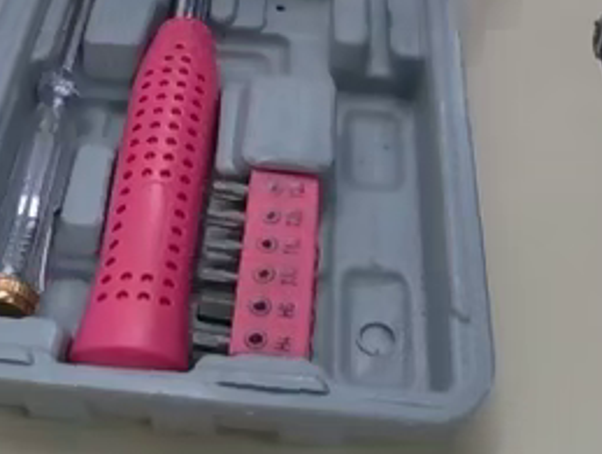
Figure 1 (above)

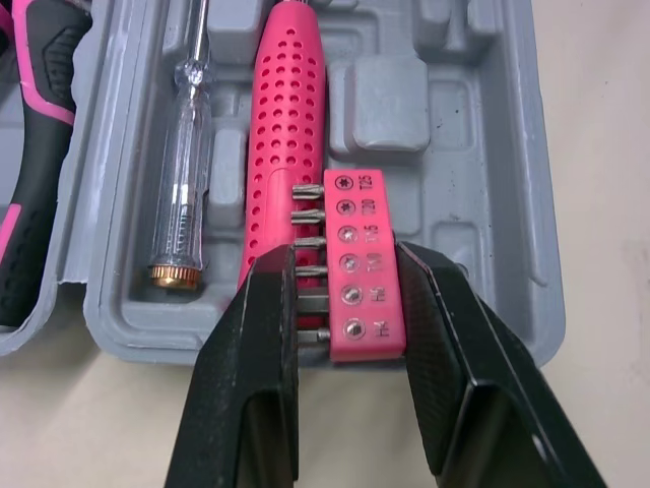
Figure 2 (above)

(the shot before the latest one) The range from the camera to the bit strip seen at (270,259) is 201 mm.
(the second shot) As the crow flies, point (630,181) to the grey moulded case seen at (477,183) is 54 mm.
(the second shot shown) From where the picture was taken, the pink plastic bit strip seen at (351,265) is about 93 mm away.
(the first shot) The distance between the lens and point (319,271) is 211 mm.
